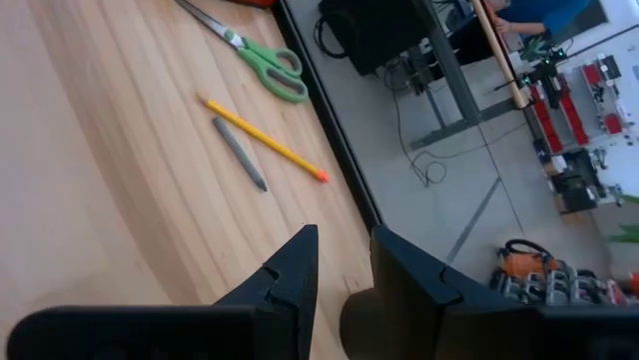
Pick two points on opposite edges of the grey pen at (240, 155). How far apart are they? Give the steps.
Actual size ≈ 8.8 cm
Edge pixels: (216, 117), (264, 191)
Size in pixels = sqrt((264 - 216)^2 + (191 - 117)^2) = 88 px
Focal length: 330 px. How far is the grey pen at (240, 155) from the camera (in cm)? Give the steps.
Depth = focal length * actual size / size in pixels = 330 * 8.8 / 88 = 33.0 cm
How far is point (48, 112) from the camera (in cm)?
22.1
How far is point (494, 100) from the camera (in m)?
2.47
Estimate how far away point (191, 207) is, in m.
0.28
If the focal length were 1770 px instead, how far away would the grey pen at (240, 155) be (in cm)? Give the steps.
Depth = focal length * actual size / size in pixels = 1770 * 8.8 / 88 = 177.0 cm
